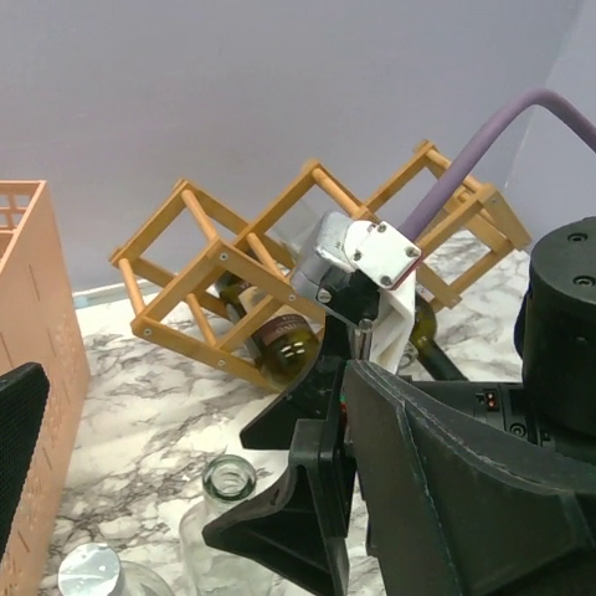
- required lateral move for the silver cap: left
